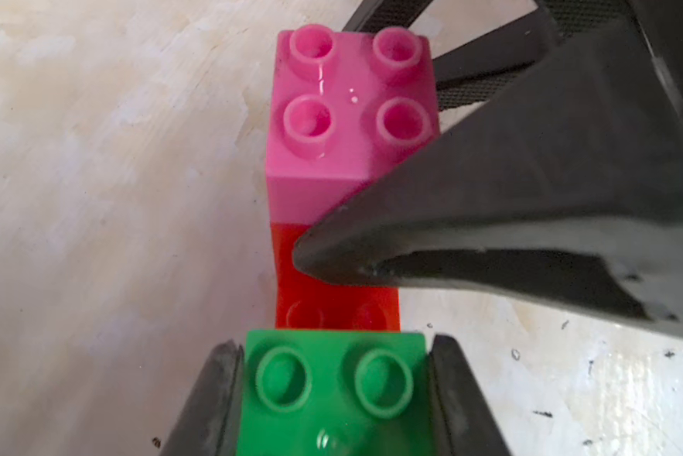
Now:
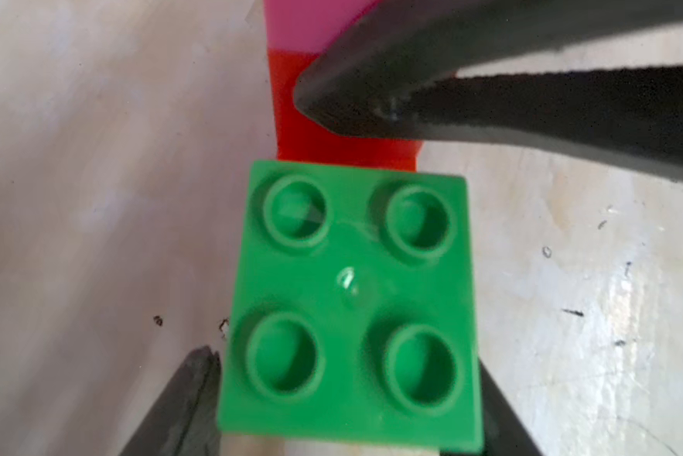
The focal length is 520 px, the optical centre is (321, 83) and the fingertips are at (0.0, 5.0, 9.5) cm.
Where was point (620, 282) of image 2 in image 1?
[584, 381]
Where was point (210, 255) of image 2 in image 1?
[205, 372]
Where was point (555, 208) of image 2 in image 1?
[521, 312]
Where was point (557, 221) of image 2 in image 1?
[523, 323]
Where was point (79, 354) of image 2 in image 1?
out of view
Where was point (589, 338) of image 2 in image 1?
[559, 439]
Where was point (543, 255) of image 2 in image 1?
[512, 357]
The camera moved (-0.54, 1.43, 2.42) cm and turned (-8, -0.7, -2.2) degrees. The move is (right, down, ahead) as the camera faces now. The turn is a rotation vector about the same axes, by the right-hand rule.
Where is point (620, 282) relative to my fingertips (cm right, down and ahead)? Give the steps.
In image 1: (584, 381)
Lens distortion: small
With the camera's turn undone = (584, 381) rotated by (8, 0.7, 2.2) degrees = (564, 302)
Parallax in x = 564 − 620 = -56 px
Pixels from centre = 564 − 321 = 243 px
Depth = (focal length × move right − pixels from centre × move ahead) / parallax = (520 × (-0.54) − 243 × 2.42) / (-56) = (-280.8 − 588.06) / (-56) = -868.86 / (-56) = 15.5 cm
Right of the camera ≈ 8.9 cm
Down from the camera ≈ 5.6 cm
Offset = (right, down, depth) − fingertips = (8.9, 5.6, 15.5) − (0.0, 5.0, 9.5) = (8.9, 0.6, 6.0) cm
Is that point where the fingertips would close? no
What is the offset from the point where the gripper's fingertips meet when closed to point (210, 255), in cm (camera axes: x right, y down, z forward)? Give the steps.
In image 1: (205, 372)
Lens distortion: small, but non-square pixels can throw off triangulation
Depth ≈ 16.1 cm
Right of the camera ≈ -3.4 cm
Down from the camera ≈ 5.0 cm
Offset = (right, down, depth) − fingertips = (-3.4, 5.0, 16.1) − (0.0, 5.0, 9.5) = (-3.4, 0.0, 6.6) cm
Is that point where the fingertips would close? no
